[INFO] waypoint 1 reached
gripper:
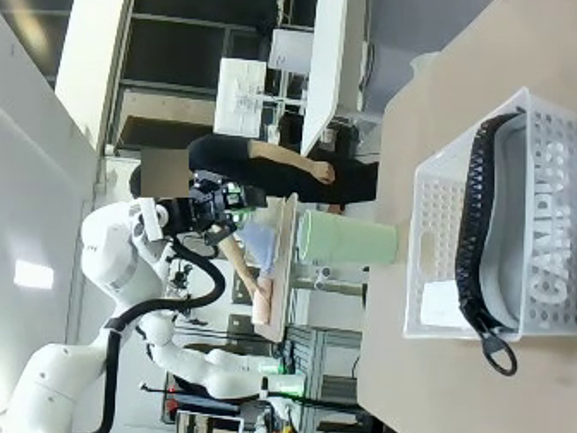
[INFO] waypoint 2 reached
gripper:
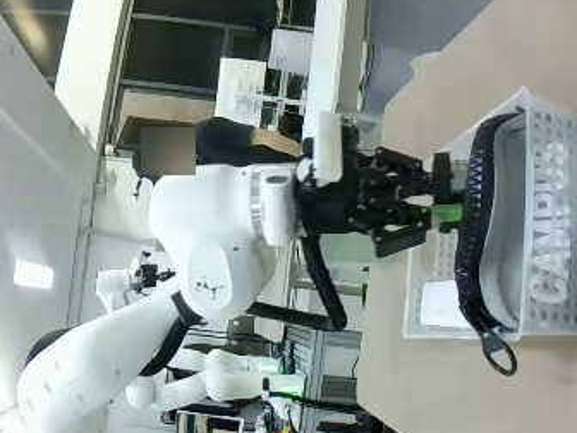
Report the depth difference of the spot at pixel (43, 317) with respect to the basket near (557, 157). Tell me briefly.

Roughly 5.19 m.

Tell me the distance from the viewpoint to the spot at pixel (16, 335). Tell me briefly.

Roughly 5.09 m.

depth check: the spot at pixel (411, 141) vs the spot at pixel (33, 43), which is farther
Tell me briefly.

The spot at pixel (33, 43) lies farther out.

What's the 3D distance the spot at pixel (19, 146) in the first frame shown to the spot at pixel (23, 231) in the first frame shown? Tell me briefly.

Around 0.77 m.

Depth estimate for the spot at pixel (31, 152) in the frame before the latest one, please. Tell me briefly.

Somewhere near 5.60 m.

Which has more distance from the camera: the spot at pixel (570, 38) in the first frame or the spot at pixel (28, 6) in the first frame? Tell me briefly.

The spot at pixel (28, 6) in the first frame, I'd say.

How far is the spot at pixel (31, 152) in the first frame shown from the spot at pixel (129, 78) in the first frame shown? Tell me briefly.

Estimated: 1.21 m.

